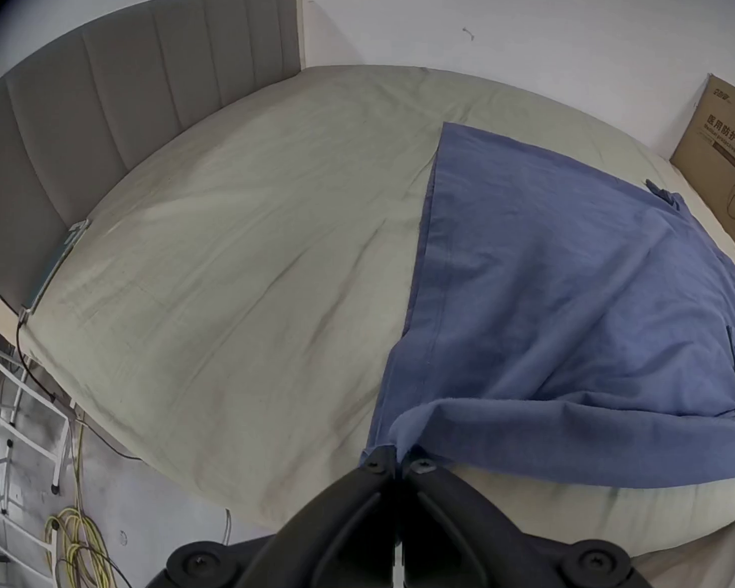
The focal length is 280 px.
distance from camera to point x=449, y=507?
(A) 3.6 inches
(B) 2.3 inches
B
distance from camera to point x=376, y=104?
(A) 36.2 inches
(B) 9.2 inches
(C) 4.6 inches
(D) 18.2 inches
D
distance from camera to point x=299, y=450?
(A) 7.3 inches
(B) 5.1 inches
B
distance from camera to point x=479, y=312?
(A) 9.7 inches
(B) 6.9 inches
B
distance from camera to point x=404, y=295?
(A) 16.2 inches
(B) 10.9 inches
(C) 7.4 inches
C
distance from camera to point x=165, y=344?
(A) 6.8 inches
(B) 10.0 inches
A
